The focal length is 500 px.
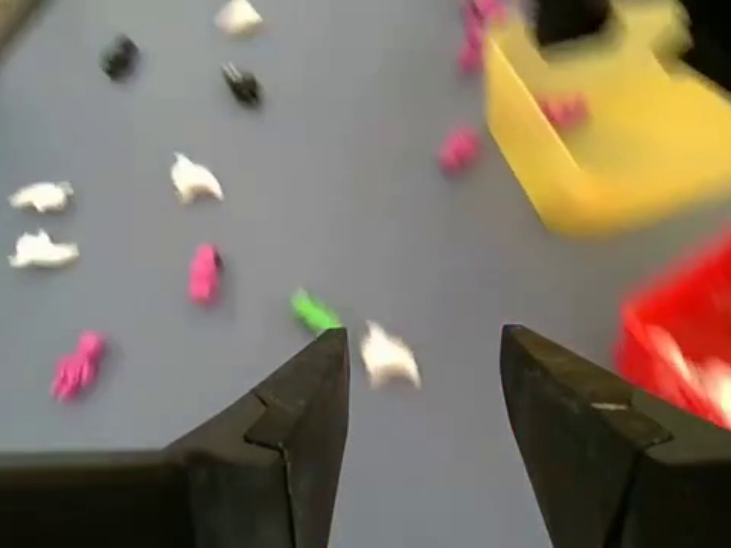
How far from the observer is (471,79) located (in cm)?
35.8

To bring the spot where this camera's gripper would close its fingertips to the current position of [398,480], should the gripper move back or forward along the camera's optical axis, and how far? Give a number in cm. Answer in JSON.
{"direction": "forward", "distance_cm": 13.1}

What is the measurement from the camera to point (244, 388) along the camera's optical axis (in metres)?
0.265

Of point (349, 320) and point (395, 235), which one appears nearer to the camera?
point (349, 320)

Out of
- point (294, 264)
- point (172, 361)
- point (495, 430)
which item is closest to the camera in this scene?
point (495, 430)

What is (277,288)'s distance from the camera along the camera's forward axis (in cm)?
29.0

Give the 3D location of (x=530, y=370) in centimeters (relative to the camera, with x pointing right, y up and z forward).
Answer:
(3.0, -1.7, 8.8)

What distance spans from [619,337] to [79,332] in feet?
0.983

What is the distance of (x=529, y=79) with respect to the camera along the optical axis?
0.332m

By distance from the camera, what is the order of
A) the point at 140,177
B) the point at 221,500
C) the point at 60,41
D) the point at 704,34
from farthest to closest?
the point at 60,41, the point at 140,177, the point at 704,34, the point at 221,500

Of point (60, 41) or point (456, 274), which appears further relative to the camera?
point (60, 41)

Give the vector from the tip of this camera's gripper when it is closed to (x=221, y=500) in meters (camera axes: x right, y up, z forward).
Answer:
(-0.025, -0.001, -0.067)

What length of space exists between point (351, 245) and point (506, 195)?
0.103 meters

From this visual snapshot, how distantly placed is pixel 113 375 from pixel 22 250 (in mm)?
101

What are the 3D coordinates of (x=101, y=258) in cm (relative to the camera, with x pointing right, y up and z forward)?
(-16.1, 1.0, 30.6)

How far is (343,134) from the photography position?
34.1 centimetres

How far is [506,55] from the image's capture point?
30.7 cm

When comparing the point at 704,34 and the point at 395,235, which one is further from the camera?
the point at 395,235

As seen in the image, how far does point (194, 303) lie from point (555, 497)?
246mm

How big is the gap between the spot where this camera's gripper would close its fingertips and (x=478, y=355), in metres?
0.166

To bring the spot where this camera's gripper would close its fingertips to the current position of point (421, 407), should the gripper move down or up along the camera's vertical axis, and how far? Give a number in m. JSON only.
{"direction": "down", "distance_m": 0.050}

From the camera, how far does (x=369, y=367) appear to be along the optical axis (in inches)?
10.48

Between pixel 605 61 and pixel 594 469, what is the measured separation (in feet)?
1.135

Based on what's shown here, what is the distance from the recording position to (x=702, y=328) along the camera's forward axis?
0.861 ft

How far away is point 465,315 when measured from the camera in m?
0.277

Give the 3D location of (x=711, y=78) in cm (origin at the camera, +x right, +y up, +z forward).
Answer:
(11.4, 6.4, 15.9)

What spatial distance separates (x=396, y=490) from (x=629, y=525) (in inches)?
7.54
